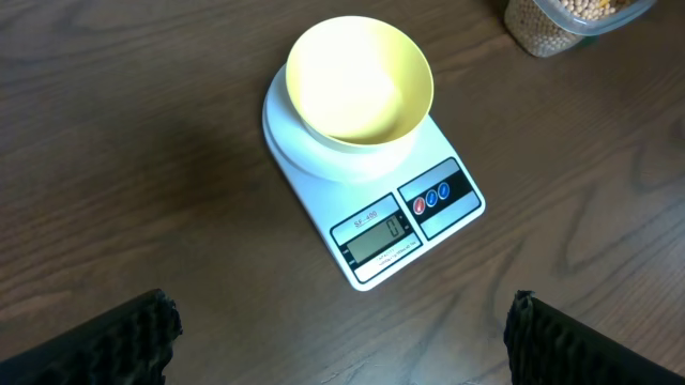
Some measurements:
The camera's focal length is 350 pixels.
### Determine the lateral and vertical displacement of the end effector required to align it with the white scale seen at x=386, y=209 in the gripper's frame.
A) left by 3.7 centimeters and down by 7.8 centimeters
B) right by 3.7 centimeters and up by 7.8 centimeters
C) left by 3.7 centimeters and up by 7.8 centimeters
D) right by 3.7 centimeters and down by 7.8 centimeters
D

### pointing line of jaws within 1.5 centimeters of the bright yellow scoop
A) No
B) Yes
A

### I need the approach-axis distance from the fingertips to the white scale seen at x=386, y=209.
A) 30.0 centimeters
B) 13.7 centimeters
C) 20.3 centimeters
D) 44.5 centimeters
C

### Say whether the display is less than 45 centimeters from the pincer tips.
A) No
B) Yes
B

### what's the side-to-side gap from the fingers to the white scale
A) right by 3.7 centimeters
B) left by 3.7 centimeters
A

